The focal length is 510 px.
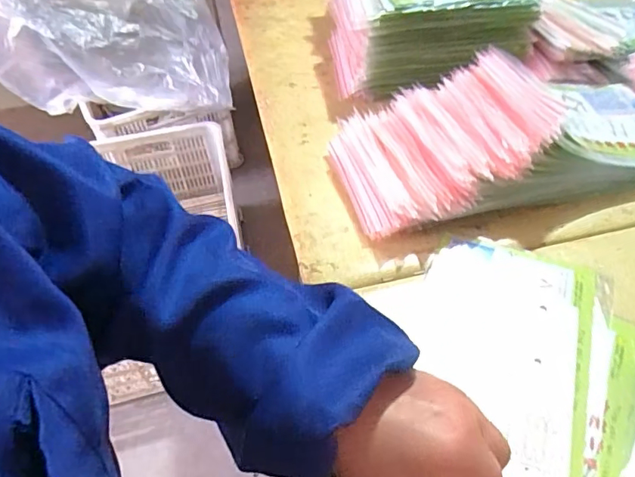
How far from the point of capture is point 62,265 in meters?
0.298

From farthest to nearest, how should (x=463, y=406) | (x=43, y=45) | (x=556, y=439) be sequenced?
1. (x=43, y=45)
2. (x=556, y=439)
3. (x=463, y=406)

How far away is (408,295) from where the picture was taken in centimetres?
45.0

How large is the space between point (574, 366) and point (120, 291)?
330 millimetres

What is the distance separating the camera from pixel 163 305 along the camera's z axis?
306 mm

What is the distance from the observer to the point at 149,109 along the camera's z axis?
1430 millimetres

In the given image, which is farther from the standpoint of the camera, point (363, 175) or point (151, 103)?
point (151, 103)

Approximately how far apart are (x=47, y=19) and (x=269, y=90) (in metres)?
0.918

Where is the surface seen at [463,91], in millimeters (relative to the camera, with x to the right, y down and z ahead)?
(164, -164, 551)

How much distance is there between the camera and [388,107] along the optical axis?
56.5 centimetres

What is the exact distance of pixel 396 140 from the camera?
1.735ft

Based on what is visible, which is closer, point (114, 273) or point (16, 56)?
point (114, 273)

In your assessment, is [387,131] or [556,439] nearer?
[556,439]

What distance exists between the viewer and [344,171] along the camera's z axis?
1.833 feet

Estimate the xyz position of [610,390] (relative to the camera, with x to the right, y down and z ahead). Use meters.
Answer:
(0.218, 0.113, 0.368)

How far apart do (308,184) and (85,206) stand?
28.9 cm

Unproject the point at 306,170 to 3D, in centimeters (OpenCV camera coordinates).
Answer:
(-1.2, -7.8, 57.9)

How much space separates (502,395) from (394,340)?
0.117 m

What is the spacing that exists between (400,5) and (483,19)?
0.110m

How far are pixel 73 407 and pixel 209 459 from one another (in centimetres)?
90.8

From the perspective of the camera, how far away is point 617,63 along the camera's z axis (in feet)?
2.021

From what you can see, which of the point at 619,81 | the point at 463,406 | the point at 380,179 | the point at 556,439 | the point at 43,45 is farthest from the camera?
the point at 43,45

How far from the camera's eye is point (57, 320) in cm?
26.5
